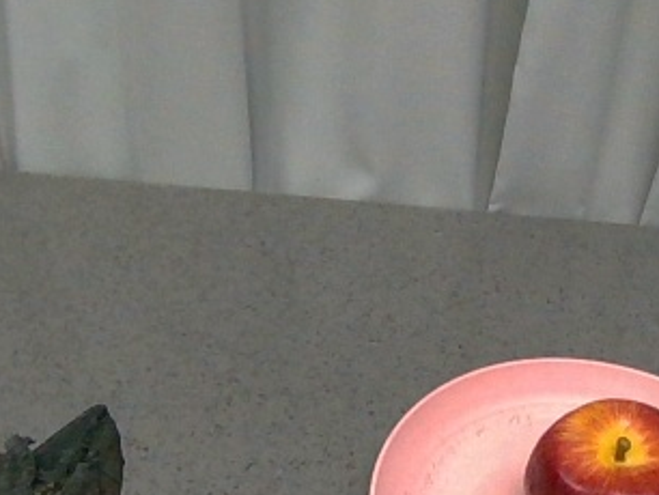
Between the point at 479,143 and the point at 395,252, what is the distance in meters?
0.12

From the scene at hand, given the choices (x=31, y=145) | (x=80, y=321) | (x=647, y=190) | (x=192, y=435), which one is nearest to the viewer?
(x=192, y=435)

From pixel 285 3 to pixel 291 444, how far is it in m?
0.35

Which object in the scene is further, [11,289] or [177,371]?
[11,289]

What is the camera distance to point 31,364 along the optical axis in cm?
55.1

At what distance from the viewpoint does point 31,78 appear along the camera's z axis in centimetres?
72.7

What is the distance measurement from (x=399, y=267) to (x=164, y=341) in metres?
0.18

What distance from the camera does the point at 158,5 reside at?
0.67 metres

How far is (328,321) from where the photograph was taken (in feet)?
1.94

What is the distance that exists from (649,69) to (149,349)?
1.373 feet

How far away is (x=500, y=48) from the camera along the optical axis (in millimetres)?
657

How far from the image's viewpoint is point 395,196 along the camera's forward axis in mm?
728

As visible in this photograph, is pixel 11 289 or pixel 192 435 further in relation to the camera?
pixel 11 289

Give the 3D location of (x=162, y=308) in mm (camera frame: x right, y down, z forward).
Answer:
(-114, 43, 602)

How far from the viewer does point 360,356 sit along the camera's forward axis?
0.56 meters

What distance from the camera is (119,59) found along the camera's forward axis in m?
0.70

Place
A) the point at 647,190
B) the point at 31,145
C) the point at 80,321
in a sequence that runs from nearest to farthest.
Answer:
the point at 80,321, the point at 647,190, the point at 31,145

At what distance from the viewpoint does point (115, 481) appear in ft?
0.32

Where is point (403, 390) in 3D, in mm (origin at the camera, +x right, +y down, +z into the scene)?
(46, 89, 529)

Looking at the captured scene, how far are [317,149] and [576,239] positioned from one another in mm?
225

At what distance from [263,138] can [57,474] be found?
655 mm

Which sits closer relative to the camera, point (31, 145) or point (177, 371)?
point (177, 371)

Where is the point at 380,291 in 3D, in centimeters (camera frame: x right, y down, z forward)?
(3.7, 3.2, 62.0)
